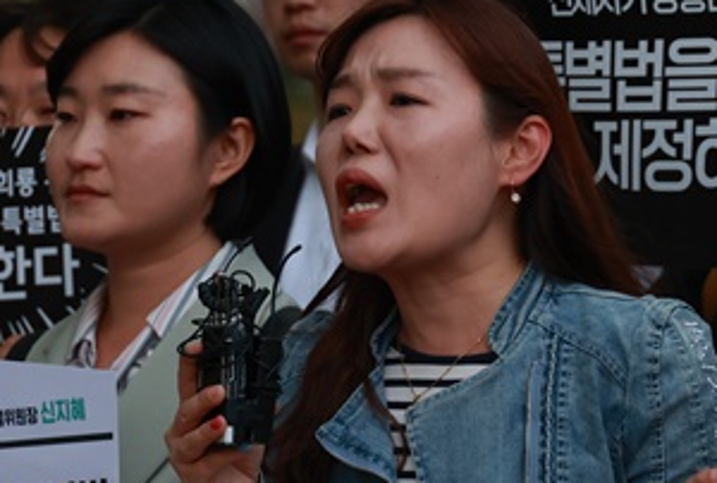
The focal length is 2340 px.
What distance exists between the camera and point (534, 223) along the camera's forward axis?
354 centimetres

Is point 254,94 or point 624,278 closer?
point 624,278

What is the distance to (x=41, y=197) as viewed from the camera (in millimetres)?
4781

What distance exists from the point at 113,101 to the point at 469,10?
911 mm

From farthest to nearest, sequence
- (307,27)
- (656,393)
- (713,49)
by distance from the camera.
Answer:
1. (307,27)
2. (713,49)
3. (656,393)

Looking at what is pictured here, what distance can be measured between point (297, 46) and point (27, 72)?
2.05 ft

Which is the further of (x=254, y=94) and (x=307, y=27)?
(x=307, y=27)

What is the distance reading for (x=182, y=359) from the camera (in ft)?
11.6

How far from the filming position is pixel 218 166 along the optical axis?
4292mm

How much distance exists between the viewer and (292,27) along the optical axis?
18.0ft

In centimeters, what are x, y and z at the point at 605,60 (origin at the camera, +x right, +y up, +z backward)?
(44, 32, -418)

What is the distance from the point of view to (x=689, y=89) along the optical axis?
4.12 meters

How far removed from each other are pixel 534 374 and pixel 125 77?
1.21 metres

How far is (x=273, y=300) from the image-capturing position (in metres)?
3.69

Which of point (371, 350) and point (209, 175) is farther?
point (209, 175)

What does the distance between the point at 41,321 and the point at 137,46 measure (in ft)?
2.53

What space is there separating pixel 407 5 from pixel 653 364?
2.24 ft

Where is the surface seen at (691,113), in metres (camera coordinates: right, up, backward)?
(0.59, 0.22, -4.10)

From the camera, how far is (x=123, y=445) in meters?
4.02

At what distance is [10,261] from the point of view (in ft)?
15.8

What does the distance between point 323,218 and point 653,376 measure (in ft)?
6.02

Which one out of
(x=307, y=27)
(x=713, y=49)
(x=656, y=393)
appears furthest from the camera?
(x=307, y=27)

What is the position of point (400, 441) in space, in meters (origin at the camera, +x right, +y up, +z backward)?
(0.06, -0.29, -3.39)
